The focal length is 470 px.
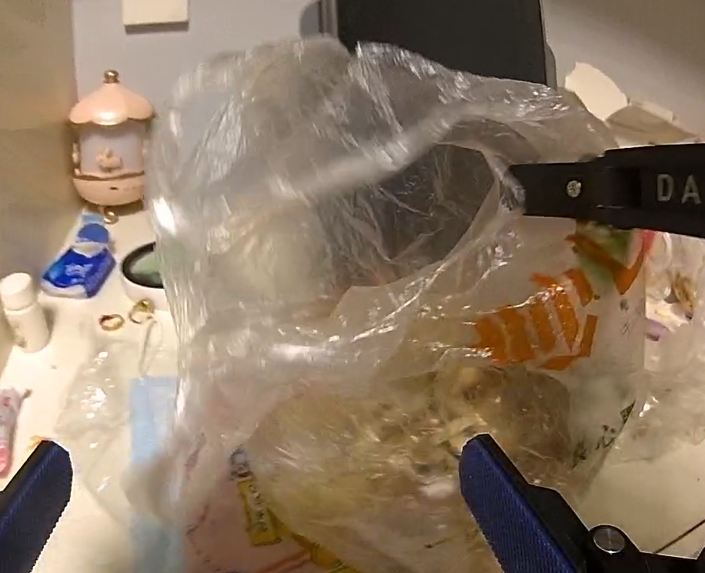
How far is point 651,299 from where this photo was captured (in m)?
0.550

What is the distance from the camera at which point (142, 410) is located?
0.299 metres

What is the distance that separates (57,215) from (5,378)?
0.229 meters

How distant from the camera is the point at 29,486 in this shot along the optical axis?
7.3 cm

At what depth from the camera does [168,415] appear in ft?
0.977

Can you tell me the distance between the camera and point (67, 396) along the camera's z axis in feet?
0.970

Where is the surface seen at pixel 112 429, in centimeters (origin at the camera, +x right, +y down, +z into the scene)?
(-16.0, 9.7, 28.0)

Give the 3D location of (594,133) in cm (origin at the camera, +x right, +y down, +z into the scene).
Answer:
(8.1, -4.9, 13.5)

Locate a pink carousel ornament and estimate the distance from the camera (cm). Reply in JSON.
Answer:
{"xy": [110, 141], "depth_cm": 48.5}

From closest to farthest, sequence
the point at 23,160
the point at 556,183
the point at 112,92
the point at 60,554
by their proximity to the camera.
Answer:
the point at 556,183
the point at 60,554
the point at 23,160
the point at 112,92

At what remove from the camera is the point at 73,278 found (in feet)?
1.309

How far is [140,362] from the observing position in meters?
0.340

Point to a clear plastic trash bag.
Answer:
(345, 287)

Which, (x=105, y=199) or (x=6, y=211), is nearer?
(x=6, y=211)

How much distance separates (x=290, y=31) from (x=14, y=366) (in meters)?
0.518

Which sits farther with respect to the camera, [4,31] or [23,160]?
[23,160]

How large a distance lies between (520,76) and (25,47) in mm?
461

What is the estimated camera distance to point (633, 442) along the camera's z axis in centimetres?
34.0

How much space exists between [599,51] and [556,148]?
2.478ft
